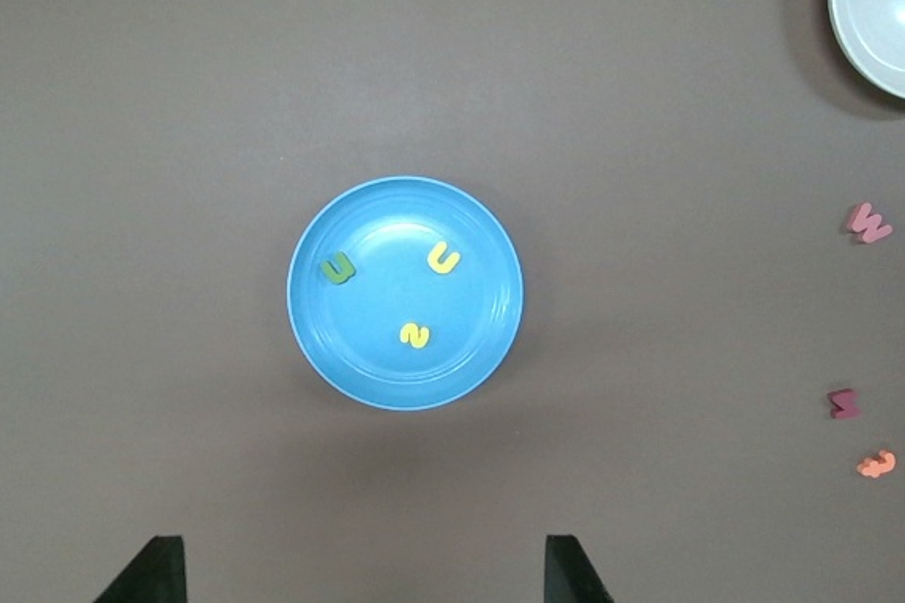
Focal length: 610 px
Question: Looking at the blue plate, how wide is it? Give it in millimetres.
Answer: 197

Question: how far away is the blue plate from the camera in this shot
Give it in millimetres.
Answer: 535

